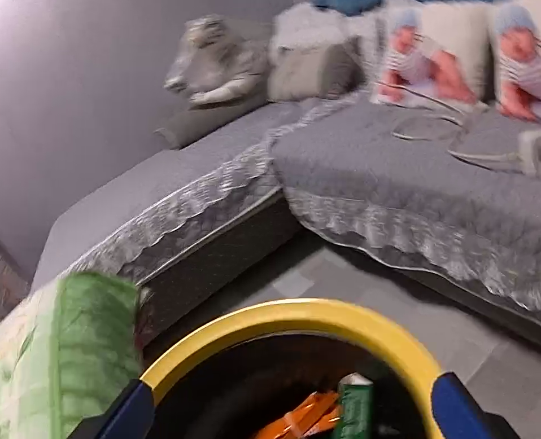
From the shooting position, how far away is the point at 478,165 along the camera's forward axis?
0.542 m

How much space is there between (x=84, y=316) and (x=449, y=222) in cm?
63.4

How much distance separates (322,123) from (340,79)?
407mm

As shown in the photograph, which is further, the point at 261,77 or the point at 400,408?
the point at 261,77

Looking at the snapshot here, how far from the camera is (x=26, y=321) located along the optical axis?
416 millimetres

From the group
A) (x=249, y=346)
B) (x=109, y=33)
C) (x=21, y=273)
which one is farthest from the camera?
(x=109, y=33)

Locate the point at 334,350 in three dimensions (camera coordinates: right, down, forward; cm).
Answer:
(5.2, 10.7, 26.8)

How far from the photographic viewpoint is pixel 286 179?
1077 millimetres

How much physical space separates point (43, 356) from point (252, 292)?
0.927m

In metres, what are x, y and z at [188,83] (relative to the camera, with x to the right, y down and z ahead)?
(-0.427, -0.719, 1.680)

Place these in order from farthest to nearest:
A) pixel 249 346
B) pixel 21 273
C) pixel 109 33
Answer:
pixel 109 33 > pixel 21 273 > pixel 249 346

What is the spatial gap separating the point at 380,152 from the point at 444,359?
50.5 centimetres

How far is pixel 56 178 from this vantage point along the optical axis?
1.659 metres

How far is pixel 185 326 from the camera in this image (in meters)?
1.190

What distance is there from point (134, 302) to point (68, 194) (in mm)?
1422

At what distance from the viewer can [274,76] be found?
1748 mm

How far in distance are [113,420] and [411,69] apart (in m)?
1.107

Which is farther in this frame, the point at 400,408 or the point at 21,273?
the point at 21,273

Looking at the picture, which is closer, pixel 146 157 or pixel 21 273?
pixel 21 273

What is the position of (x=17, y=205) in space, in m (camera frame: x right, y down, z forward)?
(-1.412, -0.151, 1.567)

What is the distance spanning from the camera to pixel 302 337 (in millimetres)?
277

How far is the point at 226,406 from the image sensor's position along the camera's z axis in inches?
11.96

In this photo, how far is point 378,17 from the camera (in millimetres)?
1198
